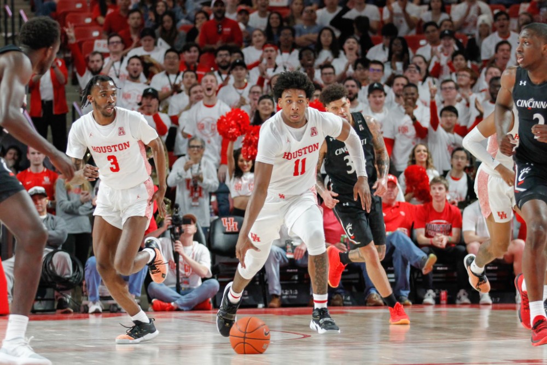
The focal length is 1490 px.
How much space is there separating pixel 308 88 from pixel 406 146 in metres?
11.2

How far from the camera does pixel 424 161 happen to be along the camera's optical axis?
74.5ft

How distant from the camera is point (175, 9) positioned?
31462 mm

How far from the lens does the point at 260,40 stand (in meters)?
28.4

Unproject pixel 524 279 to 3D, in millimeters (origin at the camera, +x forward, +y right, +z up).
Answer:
(11608, 1953, -757)

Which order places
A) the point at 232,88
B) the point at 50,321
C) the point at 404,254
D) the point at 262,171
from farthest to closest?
the point at 232,88, the point at 404,254, the point at 50,321, the point at 262,171

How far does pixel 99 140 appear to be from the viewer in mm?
13391

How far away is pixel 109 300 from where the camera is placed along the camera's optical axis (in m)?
21.0

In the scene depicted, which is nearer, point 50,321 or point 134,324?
point 134,324

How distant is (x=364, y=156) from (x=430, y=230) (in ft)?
20.0

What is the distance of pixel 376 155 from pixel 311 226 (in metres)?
3.13

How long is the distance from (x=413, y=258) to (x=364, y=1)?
12134 millimetres

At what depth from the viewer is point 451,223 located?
21.8 m

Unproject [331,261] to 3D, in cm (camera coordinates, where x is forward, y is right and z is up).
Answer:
(1704, 66, -90)

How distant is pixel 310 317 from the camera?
57.1ft

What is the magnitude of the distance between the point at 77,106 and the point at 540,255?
53.8 ft

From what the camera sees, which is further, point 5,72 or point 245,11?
point 245,11

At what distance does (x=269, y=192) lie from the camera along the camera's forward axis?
13.5 meters

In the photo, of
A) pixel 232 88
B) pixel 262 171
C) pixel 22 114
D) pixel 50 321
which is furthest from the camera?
pixel 232 88

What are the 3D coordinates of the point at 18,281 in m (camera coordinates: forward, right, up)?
(9.31, -1.59, -0.61)

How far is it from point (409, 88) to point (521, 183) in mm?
12346

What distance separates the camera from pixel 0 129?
9847 millimetres

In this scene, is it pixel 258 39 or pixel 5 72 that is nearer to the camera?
pixel 5 72
